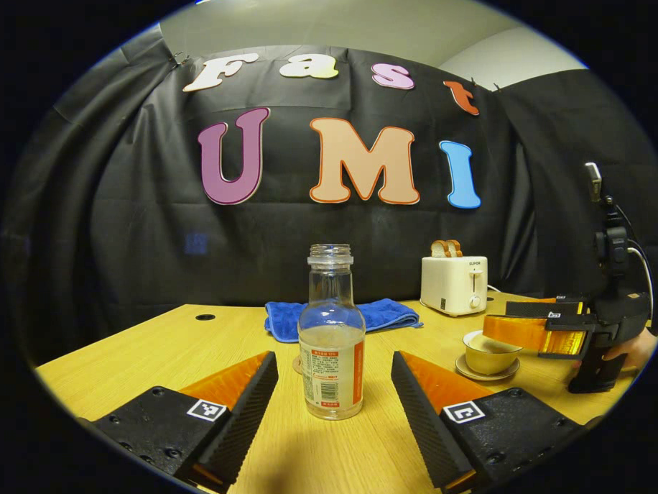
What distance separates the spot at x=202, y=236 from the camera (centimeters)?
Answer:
59.3 cm
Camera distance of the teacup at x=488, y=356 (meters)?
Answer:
0.187 m
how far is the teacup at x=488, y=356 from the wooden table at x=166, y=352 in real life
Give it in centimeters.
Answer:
47.7 cm
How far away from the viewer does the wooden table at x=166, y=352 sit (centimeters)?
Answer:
28.1 cm
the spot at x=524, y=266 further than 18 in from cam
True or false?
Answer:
true
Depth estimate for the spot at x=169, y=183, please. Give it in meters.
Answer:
0.585 m
